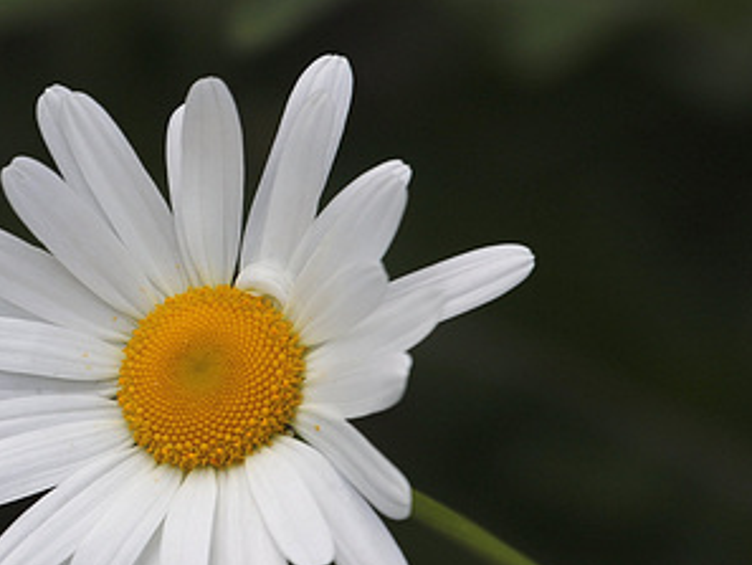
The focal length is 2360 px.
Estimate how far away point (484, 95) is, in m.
0.28
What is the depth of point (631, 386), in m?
0.27
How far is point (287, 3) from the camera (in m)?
0.21
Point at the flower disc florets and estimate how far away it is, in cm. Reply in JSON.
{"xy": [211, 378], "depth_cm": 18.5}
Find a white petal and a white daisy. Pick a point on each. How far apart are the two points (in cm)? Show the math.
White petal: pixel (297, 163), depth ≈ 17.9 cm
White daisy: pixel (183, 371), depth ≈ 18.7 cm
Offset in the image plane ≈ 1.8 cm
Depth offset = 18.7 - 17.9 = 0.8 cm
Straight-line distance = sqrt(offset in the image plane^2 + depth offset^2) = sqrt(1.8^2 + 0.8^2) = 2.0 cm
